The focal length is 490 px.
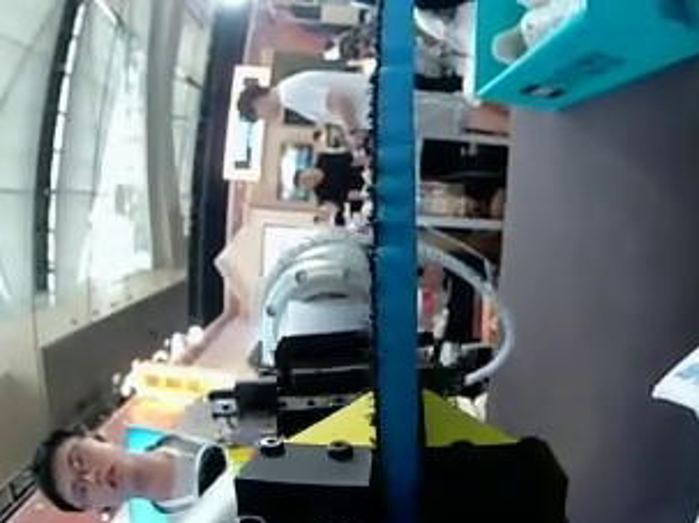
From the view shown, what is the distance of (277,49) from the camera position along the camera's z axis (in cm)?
560.7

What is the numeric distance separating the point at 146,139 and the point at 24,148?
70.43 inches

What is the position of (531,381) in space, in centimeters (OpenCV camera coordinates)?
(30.2, 20.8, 76.3)

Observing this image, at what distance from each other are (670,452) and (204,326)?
6852 millimetres

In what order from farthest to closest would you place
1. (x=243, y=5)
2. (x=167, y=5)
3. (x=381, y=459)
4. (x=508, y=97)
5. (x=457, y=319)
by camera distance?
(x=243, y=5)
(x=167, y=5)
(x=457, y=319)
(x=508, y=97)
(x=381, y=459)

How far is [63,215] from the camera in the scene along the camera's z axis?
5017 mm

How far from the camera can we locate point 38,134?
457.1 cm

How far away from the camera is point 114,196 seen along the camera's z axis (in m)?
5.743

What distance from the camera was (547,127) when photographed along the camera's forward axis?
0.728 m

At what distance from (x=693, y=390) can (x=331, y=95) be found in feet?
8.243

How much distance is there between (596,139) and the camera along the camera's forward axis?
56.9 centimetres

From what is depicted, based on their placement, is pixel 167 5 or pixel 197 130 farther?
pixel 197 130

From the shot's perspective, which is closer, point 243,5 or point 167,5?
point 167,5

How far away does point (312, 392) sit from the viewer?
0.250 m

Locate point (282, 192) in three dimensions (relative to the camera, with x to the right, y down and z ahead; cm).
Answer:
(-84.3, -85.4, 599.8)

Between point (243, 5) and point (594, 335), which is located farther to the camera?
point (243, 5)

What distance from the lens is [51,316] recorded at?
479.9 cm

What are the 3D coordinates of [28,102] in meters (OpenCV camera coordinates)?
(-3.646, -1.646, 4.358)

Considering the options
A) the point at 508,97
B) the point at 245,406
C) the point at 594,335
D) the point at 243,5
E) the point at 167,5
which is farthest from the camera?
the point at 243,5

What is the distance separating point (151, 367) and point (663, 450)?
5562 millimetres

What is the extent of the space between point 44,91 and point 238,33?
2627 mm

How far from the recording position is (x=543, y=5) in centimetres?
48.6

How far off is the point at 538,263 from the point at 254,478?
0.770 m
